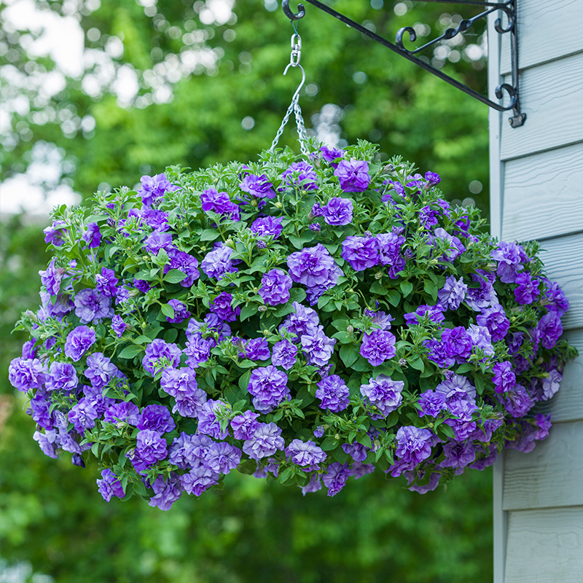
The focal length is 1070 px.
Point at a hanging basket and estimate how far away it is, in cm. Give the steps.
Location: (289, 330)
Edges: (18, 326), (560, 326)
Span in the image = 560 − 18 = 542 px
True span ≈ 64.4 cm
Depth = focal length × true span ÷ span in the image = 1070 × 64.4 ÷ 542 = 127.1 cm
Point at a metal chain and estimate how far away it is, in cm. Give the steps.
Location: (295, 100)
Edges: (296, 31), (301, 151)
Span in the image = √((301 − 296)² + (151 − 31)²) = 120 px
True span ≈ 15.7 cm
Depth = focal length × true span ÷ span in the image = 1070 × 15.7 ÷ 120 = 140.0 cm
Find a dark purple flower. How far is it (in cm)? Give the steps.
Location: (268, 388)
Edges: (267, 412), (270, 364)
Span in the image = √((270 − 267)² + (412 − 364)²) = 48 px
True span ≈ 5.5 cm
Depth = focal length × true span ÷ span in the image = 1070 × 5.5 ÷ 48 = 122.6 cm
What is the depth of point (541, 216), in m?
1.495
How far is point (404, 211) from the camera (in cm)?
129.2
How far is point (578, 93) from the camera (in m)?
1.464
